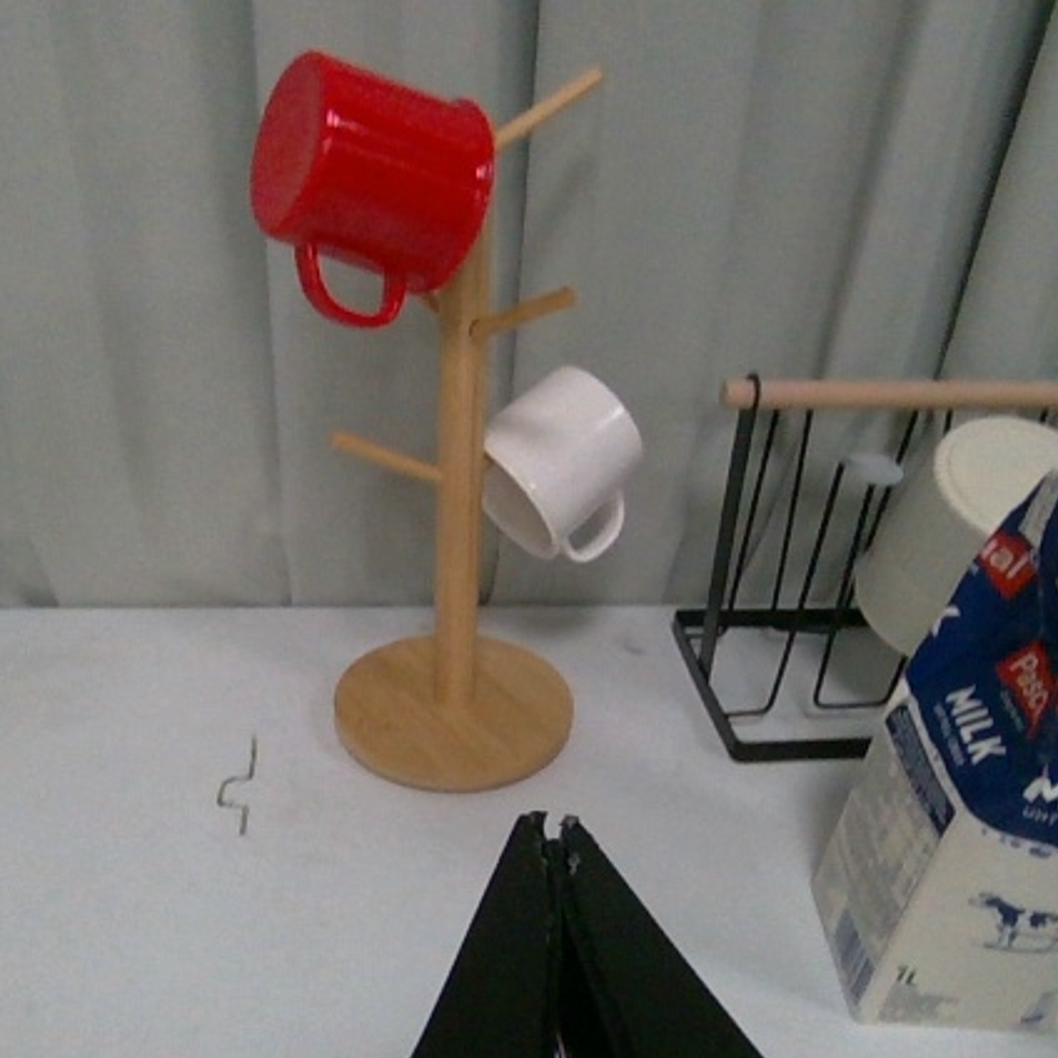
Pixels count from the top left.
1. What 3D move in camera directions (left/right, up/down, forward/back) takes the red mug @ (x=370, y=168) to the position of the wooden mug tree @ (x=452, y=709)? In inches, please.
Right 1.2 inches; down 8.0 inches; forward 6.9 inches.
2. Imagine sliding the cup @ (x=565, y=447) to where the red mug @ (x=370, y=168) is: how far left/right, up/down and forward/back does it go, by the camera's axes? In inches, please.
Left 3.2 inches; up 3.1 inches; back 4.5 inches.
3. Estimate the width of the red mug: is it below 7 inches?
Yes.
